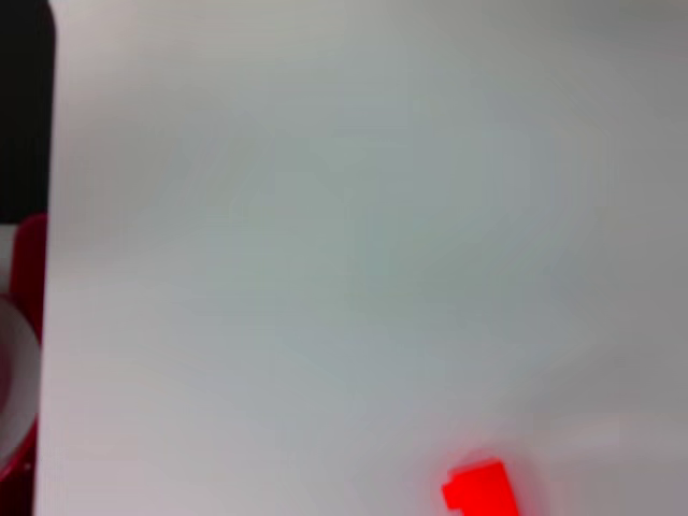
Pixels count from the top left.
* **spatial distance the block at [481, 489] to the spot at [390, 450]:** 1.4 inches
* **real distance the spot at [635, 498] to the spot at [476, 282]:** 3.9 inches
* **range to the block at [481, 489]:** 9.5 inches
* **measured depth of the spot at [373, 370]:** 10.1 inches
